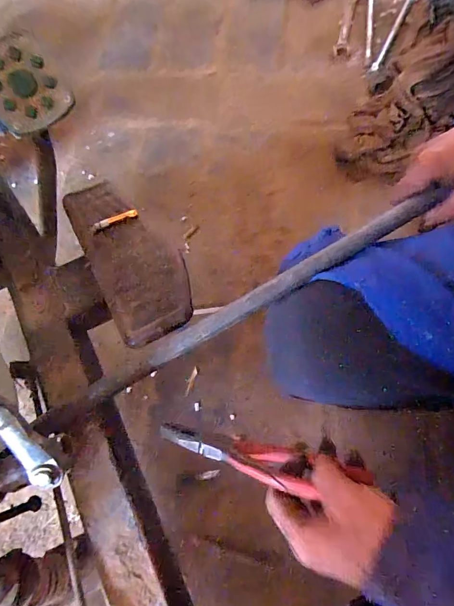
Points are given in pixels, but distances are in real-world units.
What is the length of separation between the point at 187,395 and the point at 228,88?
2.215 feet

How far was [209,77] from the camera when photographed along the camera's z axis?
87.6 centimetres

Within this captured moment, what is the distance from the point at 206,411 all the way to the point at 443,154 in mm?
465

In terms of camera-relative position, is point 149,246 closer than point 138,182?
Yes

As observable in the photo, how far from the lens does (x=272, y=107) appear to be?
0.88 meters

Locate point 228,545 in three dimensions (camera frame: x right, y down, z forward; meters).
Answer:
(0.002, 0.347, 0.519)

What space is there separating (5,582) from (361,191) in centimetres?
76.4

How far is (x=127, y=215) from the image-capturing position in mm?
431

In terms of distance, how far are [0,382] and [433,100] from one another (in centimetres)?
85.1

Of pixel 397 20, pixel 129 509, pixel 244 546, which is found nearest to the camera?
pixel 129 509

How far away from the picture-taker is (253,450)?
1.109 feet

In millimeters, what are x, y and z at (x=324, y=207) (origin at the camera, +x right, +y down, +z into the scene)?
(191, -185, 745)

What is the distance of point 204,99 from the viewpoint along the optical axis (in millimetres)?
843

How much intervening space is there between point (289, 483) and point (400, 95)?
773mm

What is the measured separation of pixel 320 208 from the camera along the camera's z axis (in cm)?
74.1

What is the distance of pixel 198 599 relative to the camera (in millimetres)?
489

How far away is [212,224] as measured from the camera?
747 millimetres

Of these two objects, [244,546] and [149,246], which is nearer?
[149,246]

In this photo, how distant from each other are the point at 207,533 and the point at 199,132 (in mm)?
742

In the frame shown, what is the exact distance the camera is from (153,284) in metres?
0.39

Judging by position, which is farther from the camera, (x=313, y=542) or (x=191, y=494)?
(x=191, y=494)

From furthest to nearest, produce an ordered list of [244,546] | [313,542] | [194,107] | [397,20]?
1. [397,20]
2. [194,107]
3. [244,546]
4. [313,542]

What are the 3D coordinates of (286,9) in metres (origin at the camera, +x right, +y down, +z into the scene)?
(0.160, -0.776, 1.047)
